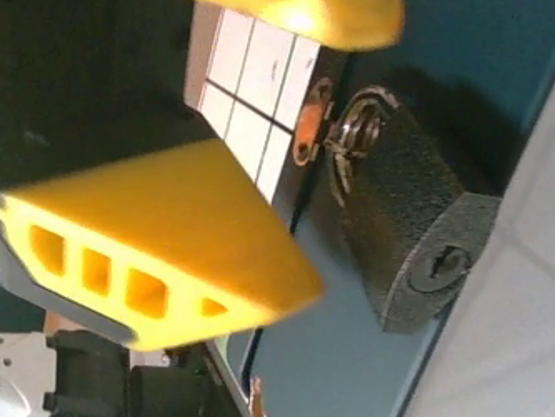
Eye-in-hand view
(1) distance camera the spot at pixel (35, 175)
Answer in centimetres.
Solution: About 13.7 cm.
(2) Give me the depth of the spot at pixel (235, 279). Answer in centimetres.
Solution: About 11.9 cm.
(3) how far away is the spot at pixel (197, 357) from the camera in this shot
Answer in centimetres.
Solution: About 57.7 cm.
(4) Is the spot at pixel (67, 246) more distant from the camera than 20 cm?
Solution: No.
